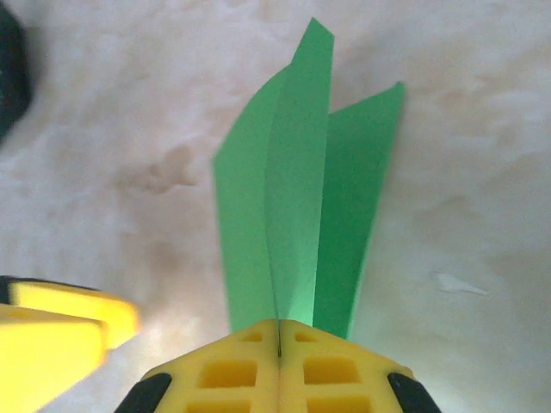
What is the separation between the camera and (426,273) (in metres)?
0.123

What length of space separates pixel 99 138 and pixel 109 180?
39 millimetres

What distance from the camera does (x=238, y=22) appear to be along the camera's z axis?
0.188 metres

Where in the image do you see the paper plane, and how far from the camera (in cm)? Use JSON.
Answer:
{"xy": [288, 215], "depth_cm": 11.3}

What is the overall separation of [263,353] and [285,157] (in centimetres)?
6.5

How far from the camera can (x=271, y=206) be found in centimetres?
11.1

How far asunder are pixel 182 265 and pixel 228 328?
0.046 m

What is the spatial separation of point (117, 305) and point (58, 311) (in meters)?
0.028

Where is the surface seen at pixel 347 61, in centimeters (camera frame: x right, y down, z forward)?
(3.2, -6.6, 14.9)

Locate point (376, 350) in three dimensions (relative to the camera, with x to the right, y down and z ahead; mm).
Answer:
(39, 54, 130)

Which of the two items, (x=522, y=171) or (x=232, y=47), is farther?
(x=232, y=47)

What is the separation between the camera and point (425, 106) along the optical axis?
129mm

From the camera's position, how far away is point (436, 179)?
124 millimetres

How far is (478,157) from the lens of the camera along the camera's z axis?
4.64 inches

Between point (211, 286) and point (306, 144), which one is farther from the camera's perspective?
point (211, 286)

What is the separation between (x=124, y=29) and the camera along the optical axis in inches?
9.90

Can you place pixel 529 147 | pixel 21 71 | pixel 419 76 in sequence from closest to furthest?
pixel 529 147
pixel 419 76
pixel 21 71

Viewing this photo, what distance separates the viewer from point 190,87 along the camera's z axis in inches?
8.02
